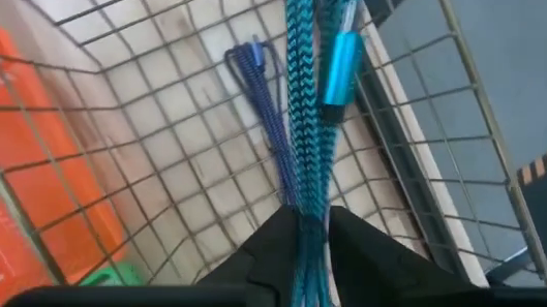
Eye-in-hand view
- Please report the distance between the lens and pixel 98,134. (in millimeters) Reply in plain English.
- Roughly 249 mm from the viewpoint.
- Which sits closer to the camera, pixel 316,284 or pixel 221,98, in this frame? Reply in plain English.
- Pixel 316,284 is closest.
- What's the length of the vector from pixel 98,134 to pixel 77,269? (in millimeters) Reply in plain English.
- About 95 mm apart.
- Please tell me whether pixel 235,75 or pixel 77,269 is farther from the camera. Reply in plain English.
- The more distant is pixel 235,75.
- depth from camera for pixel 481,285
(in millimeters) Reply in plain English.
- Pixel 481,285 sits about 295 mm away.
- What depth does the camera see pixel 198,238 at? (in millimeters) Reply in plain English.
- That's 267 mm.
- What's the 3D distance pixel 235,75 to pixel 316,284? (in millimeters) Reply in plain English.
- Close to 201 mm.
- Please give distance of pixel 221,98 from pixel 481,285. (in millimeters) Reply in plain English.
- About 282 mm.
